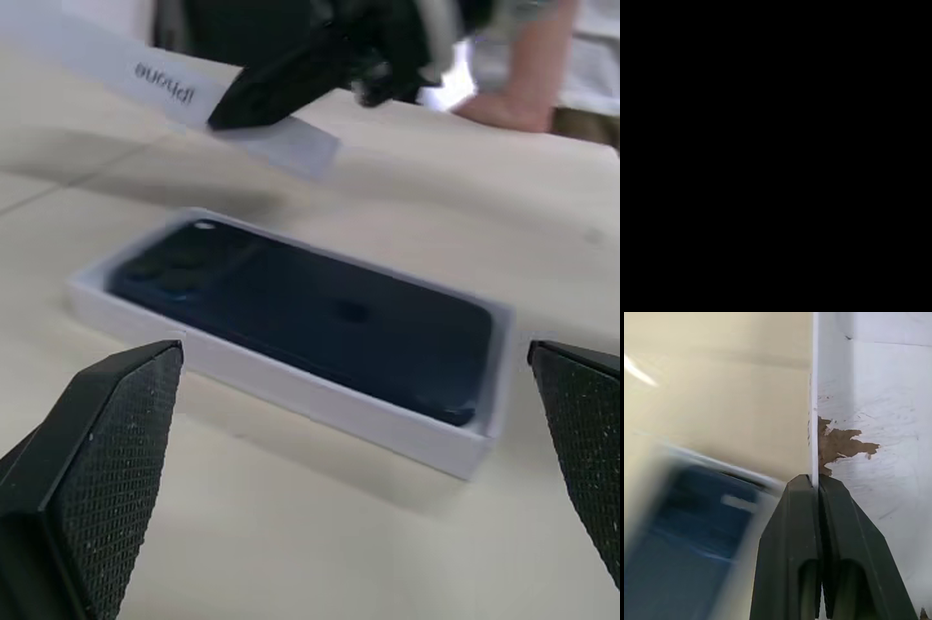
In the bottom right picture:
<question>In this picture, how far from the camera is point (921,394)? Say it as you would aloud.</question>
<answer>five inches</answer>
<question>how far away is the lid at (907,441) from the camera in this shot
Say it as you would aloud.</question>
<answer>five inches</answer>
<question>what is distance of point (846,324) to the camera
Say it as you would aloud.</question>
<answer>five inches</answer>
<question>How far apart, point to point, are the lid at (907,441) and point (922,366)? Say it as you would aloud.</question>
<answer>two inches</answer>
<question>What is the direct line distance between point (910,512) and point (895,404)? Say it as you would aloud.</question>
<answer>two inches</answer>
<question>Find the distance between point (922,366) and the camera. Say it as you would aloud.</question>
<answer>five inches</answer>
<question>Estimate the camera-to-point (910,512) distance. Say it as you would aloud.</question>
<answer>five inches</answer>
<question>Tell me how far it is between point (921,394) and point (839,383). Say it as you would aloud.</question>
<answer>two inches</answer>
